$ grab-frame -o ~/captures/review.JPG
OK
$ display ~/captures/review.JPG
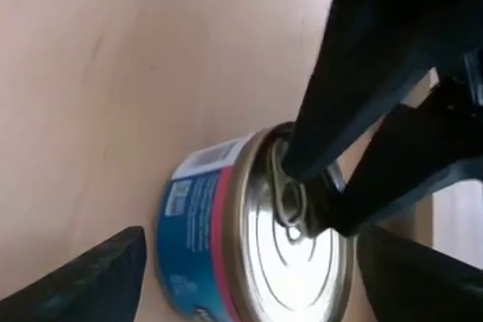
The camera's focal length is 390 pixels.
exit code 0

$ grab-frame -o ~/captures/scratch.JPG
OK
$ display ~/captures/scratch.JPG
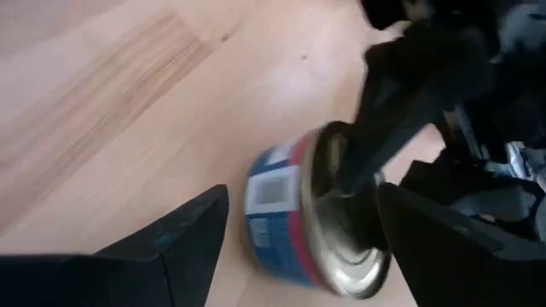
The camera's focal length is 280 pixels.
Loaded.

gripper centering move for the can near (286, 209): left by 0.004 m; down by 0.013 m
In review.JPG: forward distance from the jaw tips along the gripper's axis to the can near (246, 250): 0.010 m
